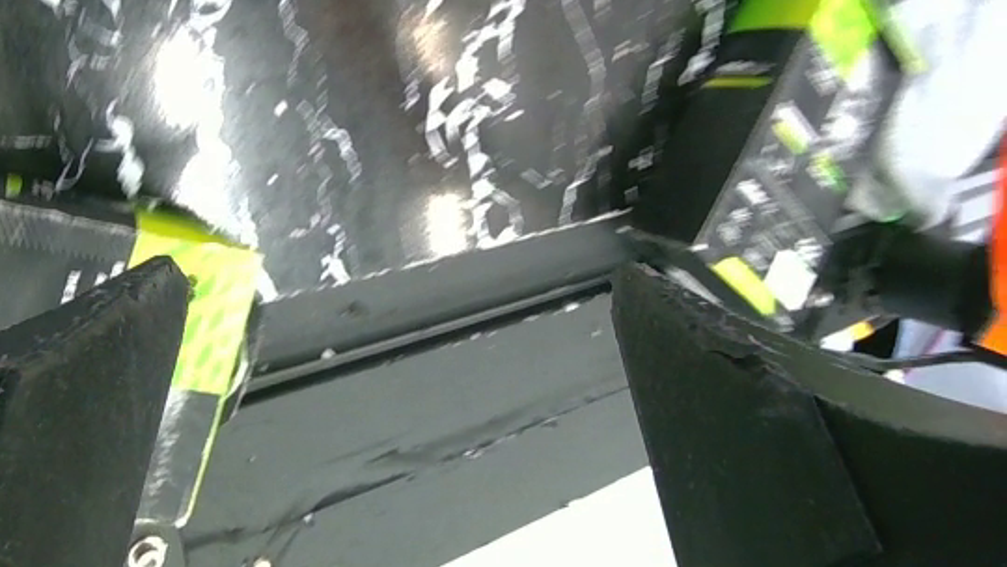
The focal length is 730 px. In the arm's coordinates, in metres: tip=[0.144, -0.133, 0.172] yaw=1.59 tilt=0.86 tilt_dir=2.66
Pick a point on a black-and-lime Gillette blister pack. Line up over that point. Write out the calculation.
Black-and-lime Gillette blister pack: pixel (769, 148)
Where the gripper would land: (206, 178)
Gap right in the image ≈ 0.277 m
Gap up in the image ≈ 0.008 m
Image right, in the arm's axes = (cos(yaw), sin(yaw)) = (cos(1.59), sin(1.59)) = (-0.019, 1.000)
Image up, in the arm's axes = (-sin(yaw), cos(yaw)) = (-1.000, -0.019)
Move = gap right × image right + gap up × image up = 0.277 × (-0.019, 1.000) + 0.008 × (-1.000, -0.019) = (-0.013, 0.277) m
Target = tip + move = (0.144, -0.133) + (-0.013, 0.277) = (0.131, 0.144) m
Distance to move = √((-0.013)² + 0.277²) = 0.277 m
Lined up before the move (within 0.02 m)? 0.277 ≥ 0.02, so no
